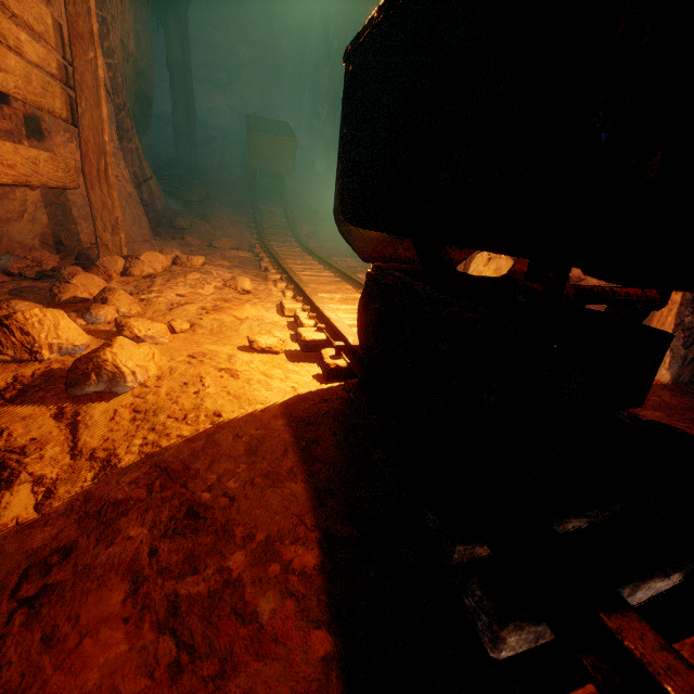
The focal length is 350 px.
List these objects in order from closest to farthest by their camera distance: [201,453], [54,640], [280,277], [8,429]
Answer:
[54,640] < [201,453] < [8,429] < [280,277]

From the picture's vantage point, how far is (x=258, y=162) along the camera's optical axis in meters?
7.79

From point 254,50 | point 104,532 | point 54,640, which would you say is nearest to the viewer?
point 54,640

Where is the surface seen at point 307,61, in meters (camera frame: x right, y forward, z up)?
(-1.41, 12.33, 10.15)

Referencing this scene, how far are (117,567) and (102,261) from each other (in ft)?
10.5

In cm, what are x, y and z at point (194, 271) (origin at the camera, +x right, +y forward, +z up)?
(-153, 349, 76)

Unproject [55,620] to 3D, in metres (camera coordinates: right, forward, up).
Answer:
(-0.64, 0.76, -0.60)

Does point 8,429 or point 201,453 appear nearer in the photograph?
point 201,453

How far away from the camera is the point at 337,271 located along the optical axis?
450cm

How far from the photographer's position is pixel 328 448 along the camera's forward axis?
121cm

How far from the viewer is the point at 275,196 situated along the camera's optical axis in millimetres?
8742

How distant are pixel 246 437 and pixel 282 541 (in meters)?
0.48

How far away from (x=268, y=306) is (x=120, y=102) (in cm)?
455

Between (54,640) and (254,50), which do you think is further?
(254,50)

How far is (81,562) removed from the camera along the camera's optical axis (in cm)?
87

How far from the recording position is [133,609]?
76 cm

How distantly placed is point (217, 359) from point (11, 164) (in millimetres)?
1799

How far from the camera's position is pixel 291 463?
1.14 meters

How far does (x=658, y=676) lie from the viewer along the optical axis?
56 centimetres

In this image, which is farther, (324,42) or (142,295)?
(324,42)

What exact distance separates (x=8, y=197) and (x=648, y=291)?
470 centimetres

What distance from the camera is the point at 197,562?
85 centimetres

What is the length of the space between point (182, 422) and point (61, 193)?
13.3 ft
